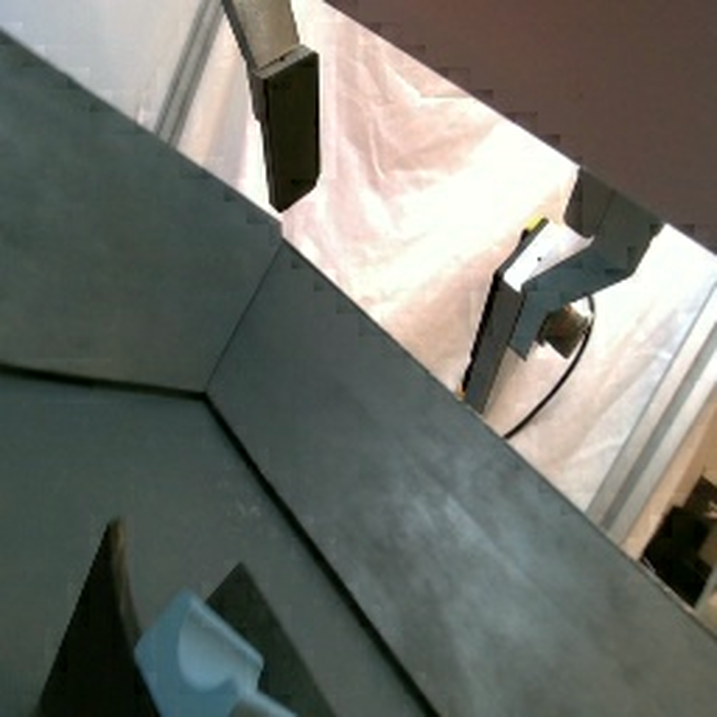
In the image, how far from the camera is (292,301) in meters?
0.559

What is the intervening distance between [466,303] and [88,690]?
1.741ft

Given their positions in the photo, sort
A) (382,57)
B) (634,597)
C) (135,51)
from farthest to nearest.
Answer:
(135,51) > (382,57) > (634,597)

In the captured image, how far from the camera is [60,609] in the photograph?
0.227 metres

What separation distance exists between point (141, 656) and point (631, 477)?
18.21 inches

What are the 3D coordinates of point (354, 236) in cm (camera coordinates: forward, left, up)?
(71.4, -0.7, 15.3)

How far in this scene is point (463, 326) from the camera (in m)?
0.602

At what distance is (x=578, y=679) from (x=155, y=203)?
501 mm

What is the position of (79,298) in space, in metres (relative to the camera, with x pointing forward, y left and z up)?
(0.376, 0.234, 0.041)

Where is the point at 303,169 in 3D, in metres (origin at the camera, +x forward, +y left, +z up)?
(0.145, 0.015, 0.048)

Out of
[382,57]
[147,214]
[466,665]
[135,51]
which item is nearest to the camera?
[466,665]

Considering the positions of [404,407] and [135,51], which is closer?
[404,407]

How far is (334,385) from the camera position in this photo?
487mm

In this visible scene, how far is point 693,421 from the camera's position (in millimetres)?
424

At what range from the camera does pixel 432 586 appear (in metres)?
0.373

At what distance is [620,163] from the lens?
0.065 meters

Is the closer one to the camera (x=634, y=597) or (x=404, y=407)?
(x=634, y=597)

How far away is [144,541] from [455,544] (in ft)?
0.837

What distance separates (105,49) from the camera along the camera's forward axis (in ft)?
2.791

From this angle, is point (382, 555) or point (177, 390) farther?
point (177, 390)

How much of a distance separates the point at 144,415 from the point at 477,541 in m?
0.315

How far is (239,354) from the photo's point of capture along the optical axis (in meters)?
0.511

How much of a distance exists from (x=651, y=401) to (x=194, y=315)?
0.489m
